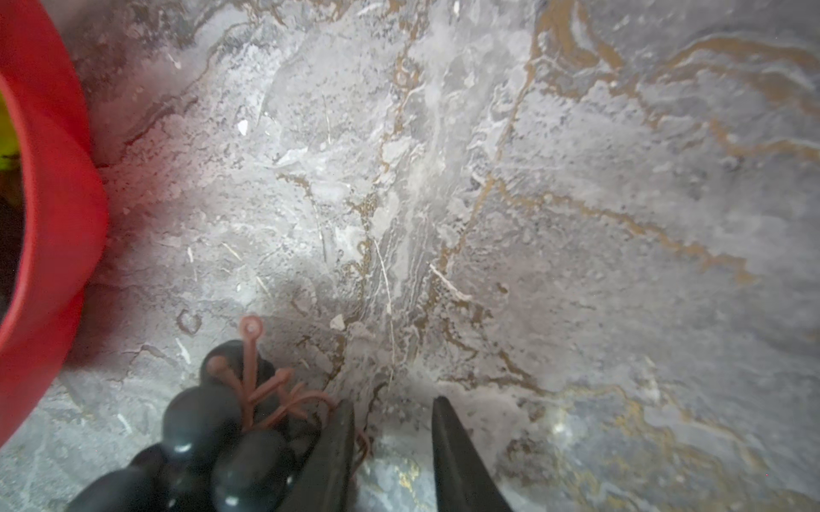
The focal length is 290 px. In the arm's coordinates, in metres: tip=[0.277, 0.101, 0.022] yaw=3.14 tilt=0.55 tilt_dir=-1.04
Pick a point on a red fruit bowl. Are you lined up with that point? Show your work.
Red fruit bowl: at (66, 212)
Going straight down, the gripper lands at: (395, 397)
Error right in the image ≈ -0.097 m
Error up in the image ≈ 0.063 m
Image right, in the arm's axes = (cos(yaw), sin(yaw)) = (cos(3.14), sin(3.14)) = (-1.000, 0.002)
Image up, in the arm's axes = (-sin(yaw), cos(yaw)) = (-0.002, -1.000)
Move = error right × image right + error up × image up = -0.097 × (-1.000, 0.002) + 0.063 × (-0.002, -1.000) = (0.097, -0.063) m
New position = tip + move = (0.277, 0.101) + (0.097, -0.063) = (0.374, 0.038) m
Distance to move = √(0.097² + (-0.063)²) = 0.116 m
Lined up (within 0.02 m)? 0.116 ≥ 0.02, so no
